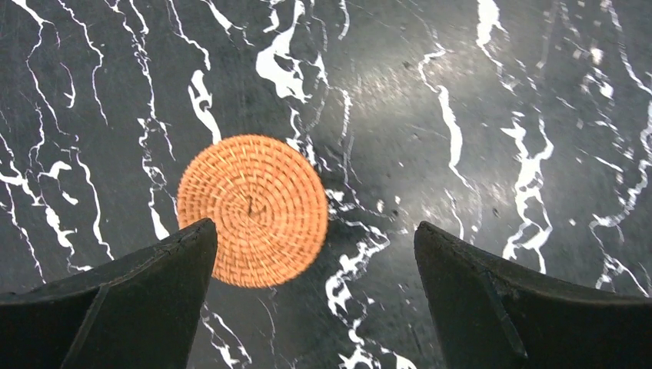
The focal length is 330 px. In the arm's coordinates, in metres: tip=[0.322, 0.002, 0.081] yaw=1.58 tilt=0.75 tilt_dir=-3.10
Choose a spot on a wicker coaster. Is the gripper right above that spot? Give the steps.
Wicker coaster: at (250, 186)
Where the gripper would land: (318, 203)
Offset right in the picture ≈ -0.043 m
Offset up in the picture ≈ 0.010 m
Picture right, in the arm's axes = (cos(yaw), sin(yaw)) = (cos(1.58), sin(1.58)) = (-0.009, 1.000)
Picture up, in the arm's axes = (-sin(yaw), cos(yaw)) = (-1.000, -0.009)
Move = offset right × picture right + offset up × picture up = -0.043 × (-0.009, 1.000) + 0.010 × (-1.000, -0.009) = (-0.010, -0.043) m
Target = tip + move = (0.322, 0.002) + (-0.010, -0.043) = (0.312, -0.041) m
Distance to move = √((-0.010)² + (-0.043)²) = 0.044 m
Lined up (within 0.02 m)? 0.044 ≥ 0.02, so no
